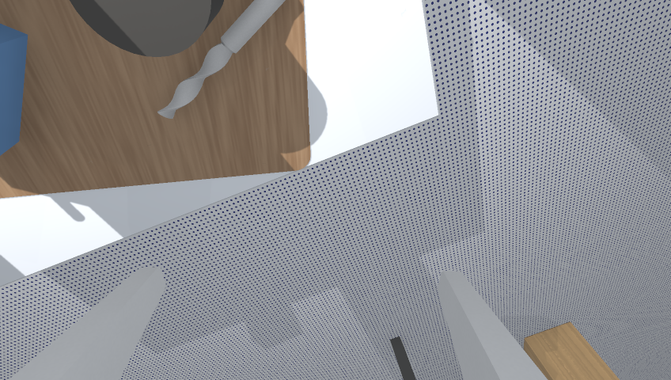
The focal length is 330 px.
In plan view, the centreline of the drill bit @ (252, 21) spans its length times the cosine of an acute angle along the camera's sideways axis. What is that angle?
41 deg.
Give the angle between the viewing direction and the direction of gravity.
36 deg.
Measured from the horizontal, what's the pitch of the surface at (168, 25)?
0 deg.
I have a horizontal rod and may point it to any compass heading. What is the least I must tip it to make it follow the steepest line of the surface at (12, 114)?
90 deg.
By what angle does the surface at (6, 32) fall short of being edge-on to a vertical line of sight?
0 deg.
